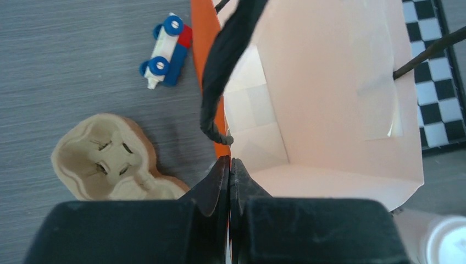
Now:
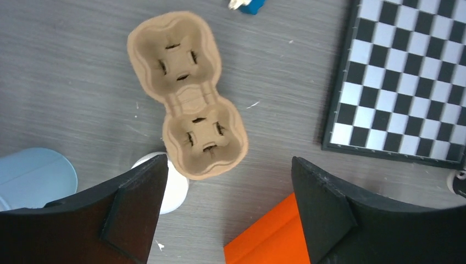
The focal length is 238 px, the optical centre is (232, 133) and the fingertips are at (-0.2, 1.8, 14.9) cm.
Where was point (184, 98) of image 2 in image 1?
[121, 194]
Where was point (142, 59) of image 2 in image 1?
[70, 173]
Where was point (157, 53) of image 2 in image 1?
[92, 158]
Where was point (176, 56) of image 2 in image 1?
[111, 153]
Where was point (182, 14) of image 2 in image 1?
[93, 119]
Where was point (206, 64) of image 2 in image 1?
[136, 152]
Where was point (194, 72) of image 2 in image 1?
[134, 162]
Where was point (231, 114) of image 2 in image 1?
[174, 192]
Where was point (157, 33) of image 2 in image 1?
[78, 143]
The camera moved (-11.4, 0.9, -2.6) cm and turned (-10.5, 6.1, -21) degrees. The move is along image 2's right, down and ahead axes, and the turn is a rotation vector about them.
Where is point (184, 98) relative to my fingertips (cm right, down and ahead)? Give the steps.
Same point in image 1: (121, 194)
Lens distortion: small
Corrected for the turn = (121, 194) rotated by (10.5, -6.1, 21) degrees = (83, 102)
Shift in x = 83 - 184 = -101 px
Pixels from centre = 83 - 232 = -149 px
Depth = (focal length * move right - pixels from centre * move ahead) / shift = (238 * (-11.4) - (-149) * (-2.6)) / (-101) = (-2713.2 - 387.4) / (-101) = -3100.6 / (-101) = 30.7 cm
Right of the camera = (x - centre x) * depth / focal length = (184 - 232) * 30.7 / 238 = -6.2 cm
Down from the camera = (y - centre y) * depth / focal length = (98 - 133) * 30.7 / 238 = -4.5 cm
From the fingertips = (right, down, depth) - fingertips = (-6.2, -4.5, 30.7) - (-0.2, 1.8, 14.9) = (-6.0, -6.3, 15.8) cm
Between the fingers? no
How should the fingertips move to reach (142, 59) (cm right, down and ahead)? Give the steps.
Same point in image 1: (70, 173)
Lens distortion: small
Corrected for the turn = (70, 173) rotated by (10.5, -6.1, 21) degrees = (33, 60)
Shift in x = 33 - 142 = -109 px
Pixels from centre = 33 - 232 = -199 px
Depth = (focal length * move right - pixels from centre * move ahead) / shift = (238 * (-11.4) - (-199) * (-2.6)) / (-109) = (-2713.2 - 517.4) / (-109) = -3230.6 / (-109) = 29.6 cm
Right of the camera = (x - centre x) * depth / focal length = (142 - 232) * 29.6 / 238 = -11.2 cm
Down from the camera = (y - centre y) * depth / focal length = (59 - 133) * 29.6 / 238 = -9.2 cm
From the fingertips = (right, down, depth) - fingertips = (-11.2, -9.2, 29.6) - (-0.2, 1.8, 14.9) = (-11.0, -11.0, 14.7) cm
Between the fingers? no
